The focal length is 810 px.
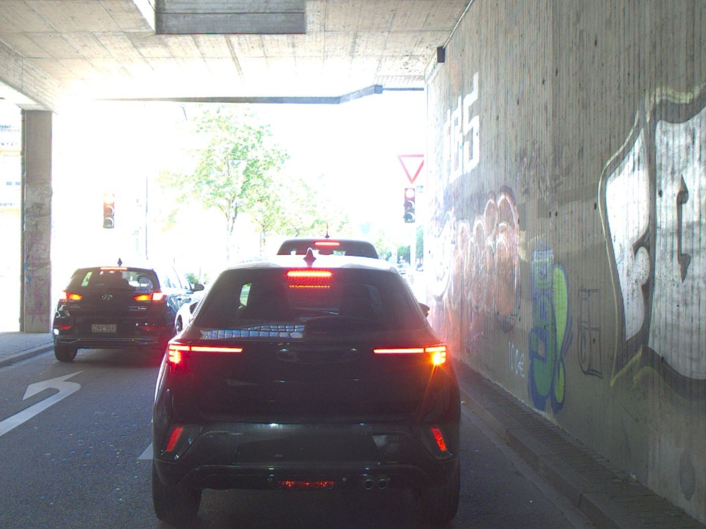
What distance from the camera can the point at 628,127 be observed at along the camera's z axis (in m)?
5.76

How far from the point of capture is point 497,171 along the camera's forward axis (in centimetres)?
990

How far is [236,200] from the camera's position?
189 feet

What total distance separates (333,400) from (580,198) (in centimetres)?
352

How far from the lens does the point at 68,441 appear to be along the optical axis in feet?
22.2

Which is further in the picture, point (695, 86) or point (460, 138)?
point (460, 138)

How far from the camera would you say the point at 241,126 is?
178ft

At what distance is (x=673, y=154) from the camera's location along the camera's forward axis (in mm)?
5086

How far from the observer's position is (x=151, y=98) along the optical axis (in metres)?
17.4

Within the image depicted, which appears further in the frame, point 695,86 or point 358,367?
point 695,86

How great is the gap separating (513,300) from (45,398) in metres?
5.21

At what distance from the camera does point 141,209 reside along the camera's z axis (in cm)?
5944

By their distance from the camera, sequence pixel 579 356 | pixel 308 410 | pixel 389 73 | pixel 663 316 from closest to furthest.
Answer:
pixel 308 410
pixel 663 316
pixel 579 356
pixel 389 73

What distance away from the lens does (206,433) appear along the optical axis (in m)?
4.31

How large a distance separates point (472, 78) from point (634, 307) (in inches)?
251

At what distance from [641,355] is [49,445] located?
4.67m

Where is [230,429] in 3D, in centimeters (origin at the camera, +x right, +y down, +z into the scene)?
(-64, 82, 425)

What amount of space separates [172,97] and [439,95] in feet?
20.0

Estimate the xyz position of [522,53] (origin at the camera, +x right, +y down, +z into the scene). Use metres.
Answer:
(1.81, -2.16, 8.73)

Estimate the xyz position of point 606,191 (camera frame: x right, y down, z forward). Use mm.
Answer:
(1937, -531, 6221)

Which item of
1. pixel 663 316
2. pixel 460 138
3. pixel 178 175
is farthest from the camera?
pixel 178 175

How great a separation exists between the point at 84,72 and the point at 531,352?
10.3m

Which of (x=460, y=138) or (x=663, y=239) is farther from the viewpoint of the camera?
(x=460, y=138)
